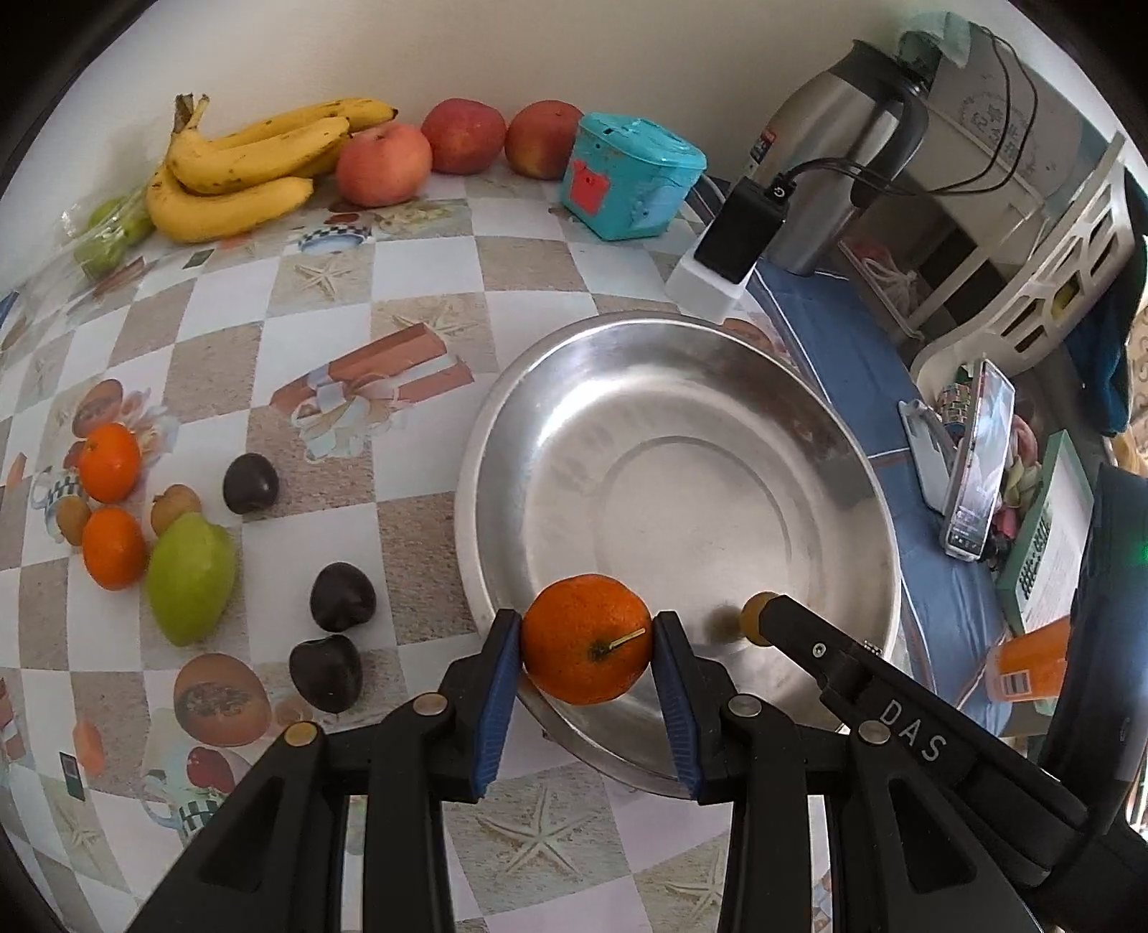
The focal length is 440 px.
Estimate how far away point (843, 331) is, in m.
0.342
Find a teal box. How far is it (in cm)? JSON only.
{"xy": [631, 176], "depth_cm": 23.2}
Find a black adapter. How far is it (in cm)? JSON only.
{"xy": [738, 230], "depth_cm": 22.3}
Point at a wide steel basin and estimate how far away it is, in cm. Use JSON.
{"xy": [681, 459], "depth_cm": 22.5}
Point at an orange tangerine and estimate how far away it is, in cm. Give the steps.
Location: (585, 639)
Edge pixels: (522, 642), (651, 638)
Size in pixels = √((651 − 522)² + (642 − 638)²) = 129 px
True size ≈ 3.4 cm
Distance from the camera = focal length × true size ÷ size in pixels = 440 × 3.4 ÷ 129 = 11.6 cm
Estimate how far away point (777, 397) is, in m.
0.240
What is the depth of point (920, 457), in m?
0.303
